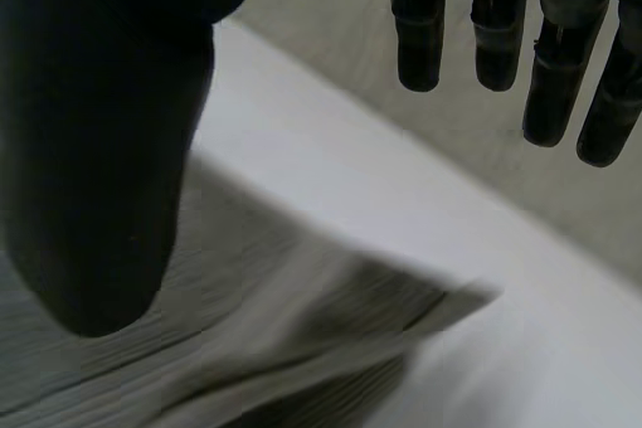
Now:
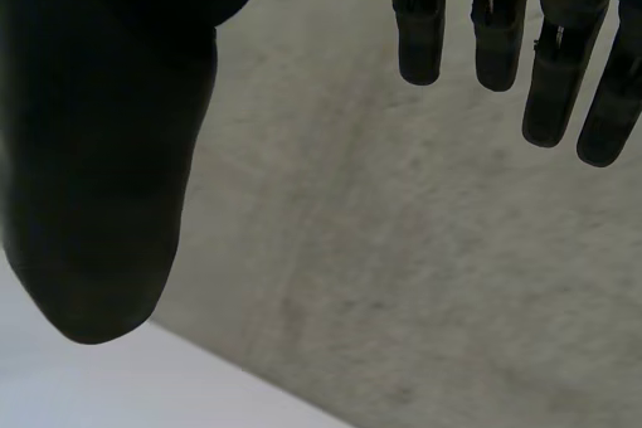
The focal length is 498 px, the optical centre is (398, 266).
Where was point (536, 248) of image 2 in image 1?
out of view
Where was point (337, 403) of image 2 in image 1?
[440, 136]
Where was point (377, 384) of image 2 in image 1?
[488, 114]
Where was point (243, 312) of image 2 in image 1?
[348, 20]
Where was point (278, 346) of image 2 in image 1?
[382, 63]
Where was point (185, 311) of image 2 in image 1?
[289, 21]
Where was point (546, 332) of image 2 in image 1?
out of view
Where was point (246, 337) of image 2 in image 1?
[348, 52]
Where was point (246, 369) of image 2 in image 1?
[345, 91]
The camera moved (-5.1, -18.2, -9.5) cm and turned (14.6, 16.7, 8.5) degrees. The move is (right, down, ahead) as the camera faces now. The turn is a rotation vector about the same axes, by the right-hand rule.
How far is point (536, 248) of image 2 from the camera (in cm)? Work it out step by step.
Match in image 1: out of view, so can't triangulate
Depth by eye ~ 60.2 cm
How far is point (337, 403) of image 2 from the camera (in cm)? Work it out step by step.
Match in image 1: (440, 136)
Lens distortion: small
With the camera's turn undone = (440, 136) rotated by (-14.6, -16.7, -8.5) degrees = (284, 271)
Parallax in y = 271 - 403 = -132 px
Pixels from centre = 271 - 266 = 5 px
Depth = (focal length * move down - pixels from centre * move ahead) / parallax = (498 * (-18.2) - 5 * (-9.5)) / (-132) = (-9063.6 - (-47.5)) / (-132) = -9016.1 / (-132) = 68.3 cm
